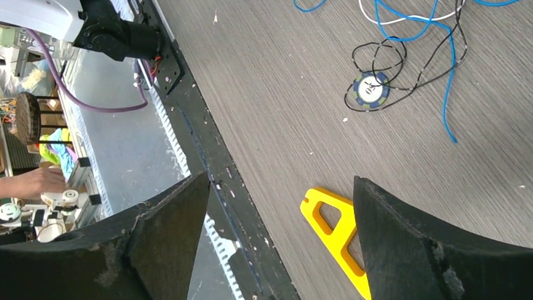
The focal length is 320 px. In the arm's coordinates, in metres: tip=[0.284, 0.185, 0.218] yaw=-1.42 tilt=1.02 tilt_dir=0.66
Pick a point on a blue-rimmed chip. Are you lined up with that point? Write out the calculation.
Blue-rimmed chip: pixel (370, 91)
Where the gripper would land if lowered vertically: (412, 157)
Offset right in the image ≈ -0.043 m
Offset up in the image ≈ 0.069 m
Image right, in the arm's axes = (cos(yaw), sin(yaw)) = (cos(-1.42), sin(-1.42)) = (0.150, -0.989)
Image up, in the arm's axes = (-sin(yaw), cos(yaw)) = (0.989, 0.150)
Move = offset right × image right + offset up × image up = -0.043 × (0.150, -0.989) + 0.069 × (0.989, 0.150) = (0.062, 0.053) m
New position = tip + move = (0.284, 0.185) + (0.062, 0.053) = (0.346, 0.238) m
Distance to move = √(0.062² + 0.053²) = 0.082 m
Lined up (within 0.02 m)? 0.082 ≥ 0.02, so no
